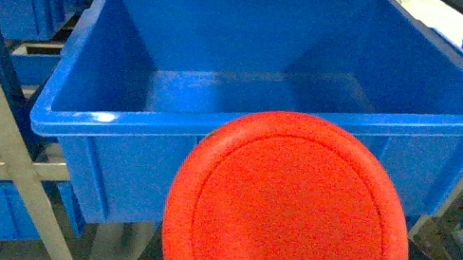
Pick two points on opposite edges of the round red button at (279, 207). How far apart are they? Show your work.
True size ≈ 4.1 cm
Opposite edges: (165, 207), (402, 207)
Apparent size = 402 − 165 = 237 px
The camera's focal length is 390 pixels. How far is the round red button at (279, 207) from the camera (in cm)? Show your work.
Depth = focal length × true size / apparent size = 390 × 4.1 / 237 = 6.7 cm
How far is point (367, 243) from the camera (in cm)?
6.5
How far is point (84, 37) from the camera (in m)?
0.450
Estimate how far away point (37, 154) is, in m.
0.521
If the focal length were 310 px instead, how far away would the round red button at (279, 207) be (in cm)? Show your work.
Depth = focal length × true size / apparent size = 310 × 4.1 / 237 = 5.4 cm
